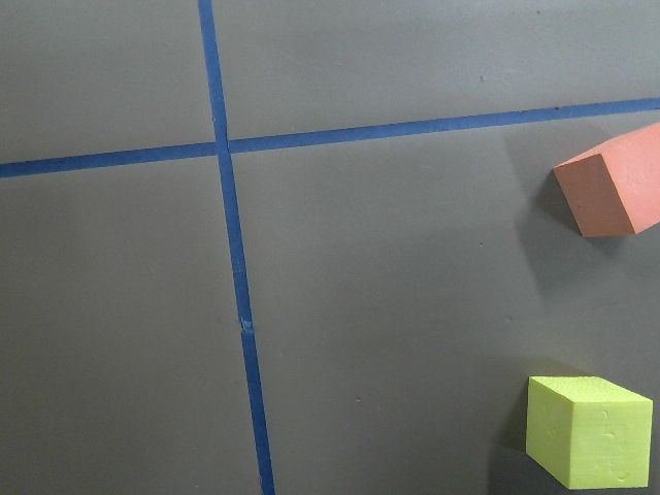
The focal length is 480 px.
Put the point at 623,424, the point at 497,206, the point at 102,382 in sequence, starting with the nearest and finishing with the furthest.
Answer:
the point at 623,424
the point at 102,382
the point at 497,206

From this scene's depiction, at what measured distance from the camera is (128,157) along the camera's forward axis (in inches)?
13.82

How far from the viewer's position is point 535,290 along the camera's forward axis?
38.6 cm

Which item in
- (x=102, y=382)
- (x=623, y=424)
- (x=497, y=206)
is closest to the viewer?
(x=623, y=424)

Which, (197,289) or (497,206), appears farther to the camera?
(497,206)

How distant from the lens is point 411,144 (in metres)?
0.373

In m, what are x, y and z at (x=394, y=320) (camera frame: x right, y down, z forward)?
(0.050, 0.054, 0.374)

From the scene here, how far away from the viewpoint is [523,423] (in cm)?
38.6

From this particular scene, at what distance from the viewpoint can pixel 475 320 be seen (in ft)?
1.249

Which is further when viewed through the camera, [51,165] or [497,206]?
[497,206]

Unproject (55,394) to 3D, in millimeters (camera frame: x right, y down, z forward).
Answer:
(-200, 105, 348)

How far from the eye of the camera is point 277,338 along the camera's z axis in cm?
36.4

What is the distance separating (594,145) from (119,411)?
1.390ft

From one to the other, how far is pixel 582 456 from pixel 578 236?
0.167 metres

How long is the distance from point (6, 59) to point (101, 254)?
0.154 metres

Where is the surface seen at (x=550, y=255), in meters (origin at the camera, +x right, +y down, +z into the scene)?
(0.177, 0.004, 0.386)

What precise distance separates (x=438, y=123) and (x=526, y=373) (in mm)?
212

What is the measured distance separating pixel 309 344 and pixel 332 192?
0.118 meters

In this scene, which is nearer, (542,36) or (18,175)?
(18,175)

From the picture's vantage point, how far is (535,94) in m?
0.383

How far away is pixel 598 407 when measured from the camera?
1.069ft

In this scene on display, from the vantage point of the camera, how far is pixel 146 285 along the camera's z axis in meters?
0.354

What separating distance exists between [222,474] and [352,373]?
0.405 ft
